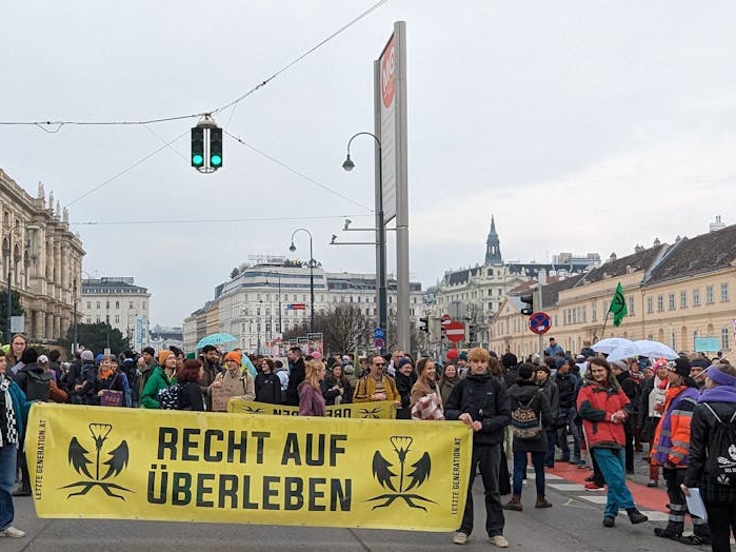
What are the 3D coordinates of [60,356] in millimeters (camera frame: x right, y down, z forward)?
(-5845, 1528, 16005)

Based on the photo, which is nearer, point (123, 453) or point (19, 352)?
point (123, 453)

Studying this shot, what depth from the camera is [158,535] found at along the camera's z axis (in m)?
8.07

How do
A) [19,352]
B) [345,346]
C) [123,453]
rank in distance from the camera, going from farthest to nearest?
[345,346]
[19,352]
[123,453]

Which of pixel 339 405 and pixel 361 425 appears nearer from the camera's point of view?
pixel 361 425

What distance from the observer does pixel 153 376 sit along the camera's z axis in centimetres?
1205

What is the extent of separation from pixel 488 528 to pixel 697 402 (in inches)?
93.2

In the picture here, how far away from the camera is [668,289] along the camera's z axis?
81.9 metres

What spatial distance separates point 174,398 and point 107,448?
3.99m

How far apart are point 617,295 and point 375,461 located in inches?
818

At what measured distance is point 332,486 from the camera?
7.98 m

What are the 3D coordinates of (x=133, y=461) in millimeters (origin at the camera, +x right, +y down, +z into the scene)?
(-2167, 1713, 7796)

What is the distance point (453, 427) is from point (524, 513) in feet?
8.48

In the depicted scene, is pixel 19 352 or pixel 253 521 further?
pixel 19 352

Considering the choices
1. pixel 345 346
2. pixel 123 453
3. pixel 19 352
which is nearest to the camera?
pixel 123 453

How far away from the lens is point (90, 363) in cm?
1592

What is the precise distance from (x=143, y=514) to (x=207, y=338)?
10.3 meters

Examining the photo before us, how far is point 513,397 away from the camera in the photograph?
10114 millimetres

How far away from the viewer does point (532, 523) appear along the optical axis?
31.7 ft

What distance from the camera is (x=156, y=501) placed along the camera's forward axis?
7.77 meters

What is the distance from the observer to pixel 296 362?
15245mm

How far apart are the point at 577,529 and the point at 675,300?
2960 inches

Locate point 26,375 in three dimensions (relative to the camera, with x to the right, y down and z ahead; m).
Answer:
(-3.98, 1.16, 9.76)
